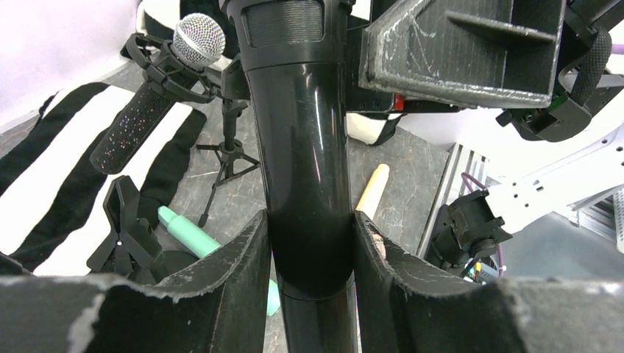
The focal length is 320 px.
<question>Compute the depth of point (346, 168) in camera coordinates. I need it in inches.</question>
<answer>About 5.0 in</answer>
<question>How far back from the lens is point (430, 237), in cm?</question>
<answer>About 58.8 cm</answer>
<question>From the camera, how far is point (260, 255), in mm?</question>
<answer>About 106 mm</answer>
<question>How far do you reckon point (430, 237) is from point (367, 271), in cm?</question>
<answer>About 53.1 cm</answer>
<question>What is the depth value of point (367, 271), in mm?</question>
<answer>About 100 mm</answer>
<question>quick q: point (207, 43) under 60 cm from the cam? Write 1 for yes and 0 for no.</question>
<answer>1</answer>
